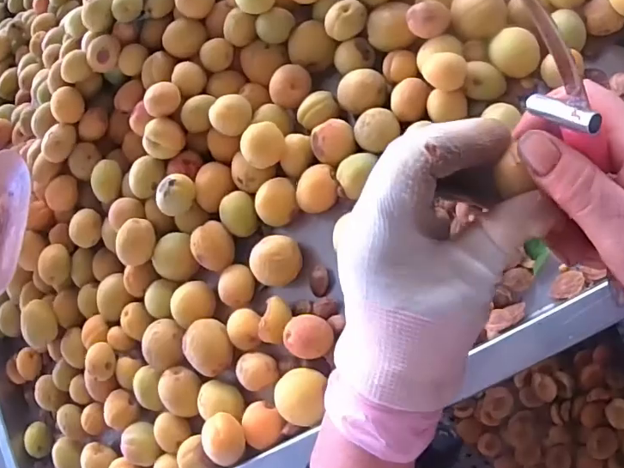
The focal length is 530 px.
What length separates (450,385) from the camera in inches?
8.69

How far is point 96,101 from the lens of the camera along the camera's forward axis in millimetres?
508

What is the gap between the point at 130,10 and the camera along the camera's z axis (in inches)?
18.25

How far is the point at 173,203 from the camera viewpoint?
1.439ft

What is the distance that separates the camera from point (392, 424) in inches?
8.76

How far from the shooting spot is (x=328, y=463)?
0.245 m
